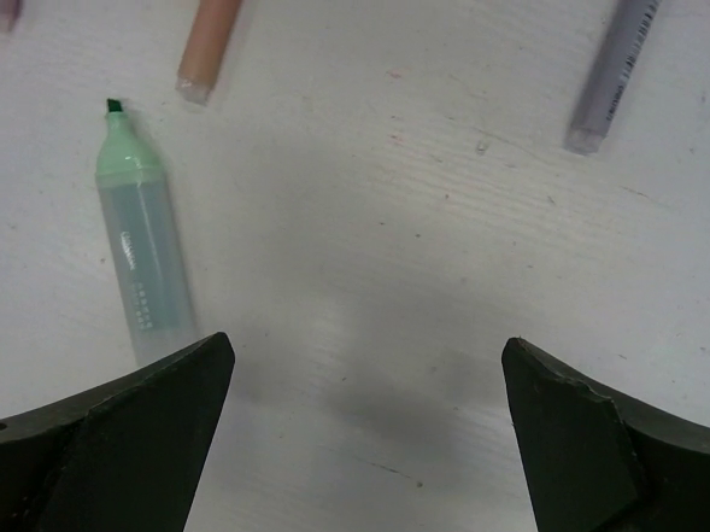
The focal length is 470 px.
- Sideways adjustment for the teal marker @ x=133, y=187 (m)?
- 0.083 meters left
- Give me the range from the camera to the teal marker @ x=133, y=187. Answer in m.
- 0.166 meters
- how far r the fingers from the orange marker @ x=215, y=18
Answer in m.
- 0.124 meters
